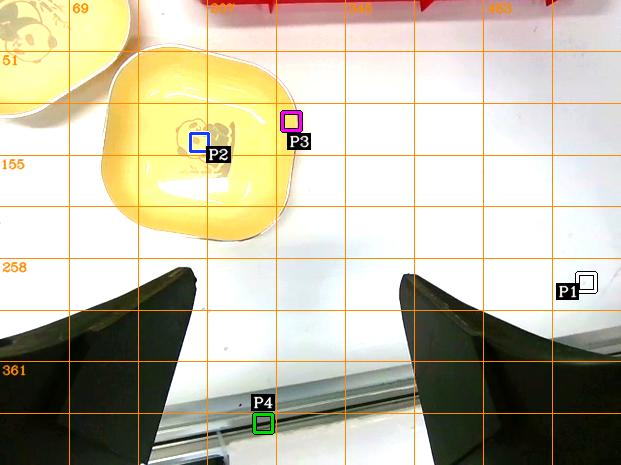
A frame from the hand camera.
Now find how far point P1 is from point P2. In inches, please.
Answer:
Looks like 17.8 inches.
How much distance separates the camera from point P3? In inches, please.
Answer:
12.2 inches from the camera.
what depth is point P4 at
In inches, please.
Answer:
Estimated at 14.2 inches.
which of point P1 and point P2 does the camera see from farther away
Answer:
The more distant is point P1.
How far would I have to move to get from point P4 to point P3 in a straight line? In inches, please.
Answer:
~11.0 inches
